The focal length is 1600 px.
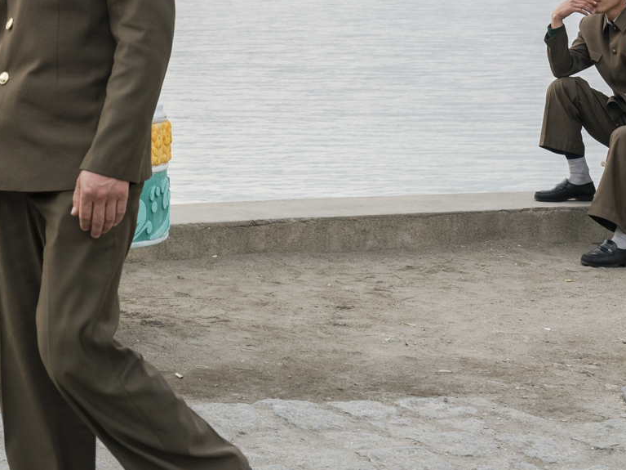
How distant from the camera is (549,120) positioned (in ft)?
31.0

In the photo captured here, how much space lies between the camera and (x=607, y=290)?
8050 mm

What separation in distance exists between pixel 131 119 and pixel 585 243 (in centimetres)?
629

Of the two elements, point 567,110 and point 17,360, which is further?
point 567,110

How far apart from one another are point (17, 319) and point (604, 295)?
4.84 m

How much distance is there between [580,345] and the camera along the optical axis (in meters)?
6.79

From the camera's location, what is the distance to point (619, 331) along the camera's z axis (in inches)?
280

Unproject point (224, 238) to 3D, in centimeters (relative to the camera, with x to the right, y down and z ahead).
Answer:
(-47, 2, 846)

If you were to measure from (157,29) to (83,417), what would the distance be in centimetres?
85

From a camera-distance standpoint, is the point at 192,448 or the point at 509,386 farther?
the point at 509,386

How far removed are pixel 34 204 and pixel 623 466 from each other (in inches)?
84.4

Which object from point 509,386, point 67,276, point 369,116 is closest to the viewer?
point 67,276

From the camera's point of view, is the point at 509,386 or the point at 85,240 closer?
the point at 85,240

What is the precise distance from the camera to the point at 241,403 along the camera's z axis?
540 centimetres

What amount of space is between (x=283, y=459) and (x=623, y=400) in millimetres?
1622

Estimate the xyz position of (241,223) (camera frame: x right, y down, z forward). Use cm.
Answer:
(-38, -6, 851)

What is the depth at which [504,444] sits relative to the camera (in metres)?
4.98

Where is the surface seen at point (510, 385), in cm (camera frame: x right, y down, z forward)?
(73, 55, 599)

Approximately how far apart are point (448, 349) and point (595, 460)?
181 cm

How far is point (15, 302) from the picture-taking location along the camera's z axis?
355cm

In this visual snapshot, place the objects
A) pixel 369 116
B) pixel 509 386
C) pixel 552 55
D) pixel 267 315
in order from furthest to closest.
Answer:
pixel 369 116, pixel 552 55, pixel 267 315, pixel 509 386

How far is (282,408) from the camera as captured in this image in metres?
5.29

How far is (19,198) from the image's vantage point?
3.54 m
